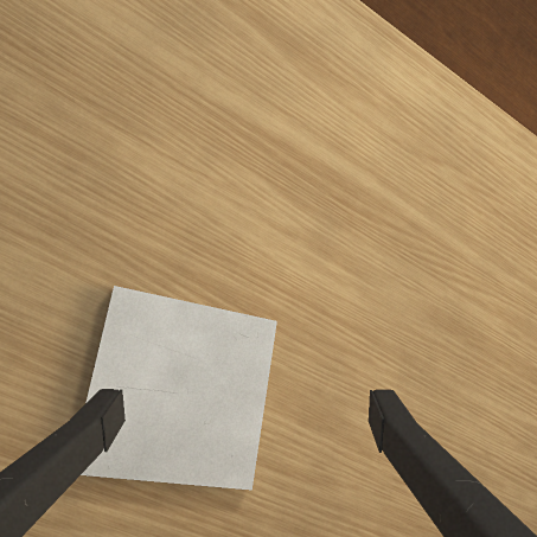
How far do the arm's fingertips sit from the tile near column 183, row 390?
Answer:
About 53 mm.
